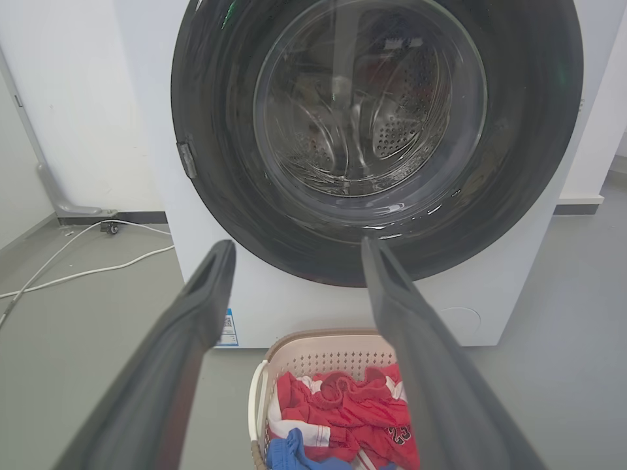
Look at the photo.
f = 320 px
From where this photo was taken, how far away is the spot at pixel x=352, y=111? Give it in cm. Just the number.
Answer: 45.9
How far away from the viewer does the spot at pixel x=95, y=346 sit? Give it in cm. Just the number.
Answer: 73.0
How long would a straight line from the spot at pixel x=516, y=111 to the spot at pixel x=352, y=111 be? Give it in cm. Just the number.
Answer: 21.0
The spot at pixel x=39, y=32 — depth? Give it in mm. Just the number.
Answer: 843
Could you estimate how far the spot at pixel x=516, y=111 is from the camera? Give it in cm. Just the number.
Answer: 38.2
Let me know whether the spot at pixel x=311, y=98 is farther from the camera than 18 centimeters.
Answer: yes
